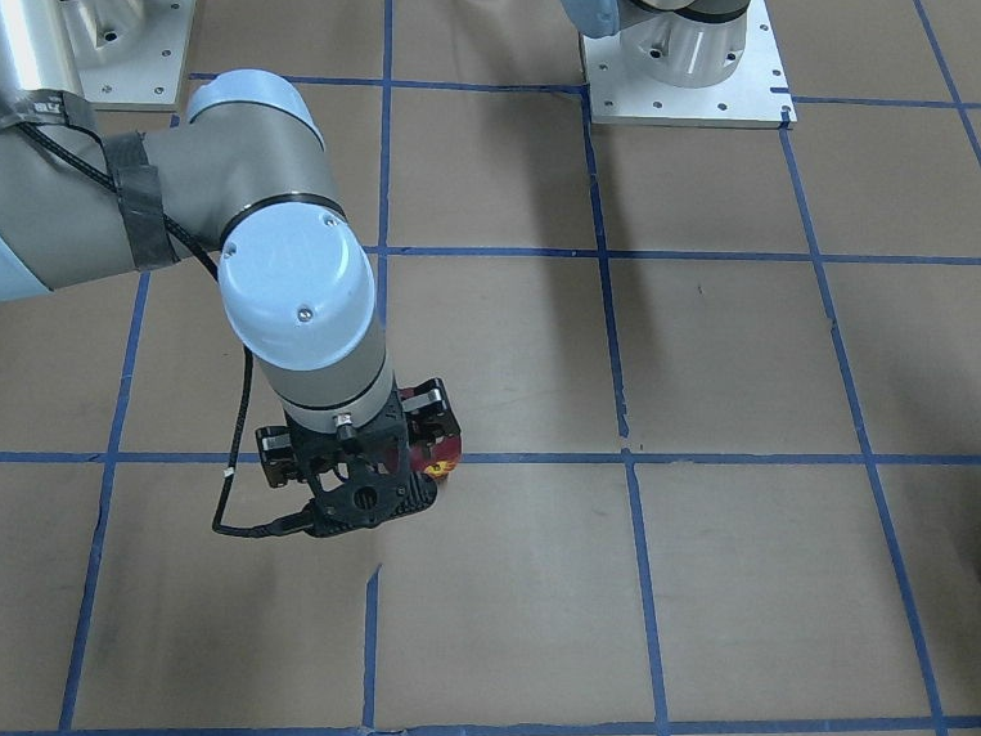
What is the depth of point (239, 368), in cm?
89.7
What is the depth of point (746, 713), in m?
0.756
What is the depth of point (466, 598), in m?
0.793
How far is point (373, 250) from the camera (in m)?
0.972
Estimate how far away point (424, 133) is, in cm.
105.4
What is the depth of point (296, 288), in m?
0.441
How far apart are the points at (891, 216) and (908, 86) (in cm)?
21.7
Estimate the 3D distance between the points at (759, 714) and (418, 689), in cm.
28.7
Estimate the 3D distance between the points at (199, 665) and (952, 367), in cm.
79.5
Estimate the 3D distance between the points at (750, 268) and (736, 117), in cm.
21.1
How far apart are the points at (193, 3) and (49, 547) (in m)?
0.695
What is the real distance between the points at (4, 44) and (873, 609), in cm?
80.7
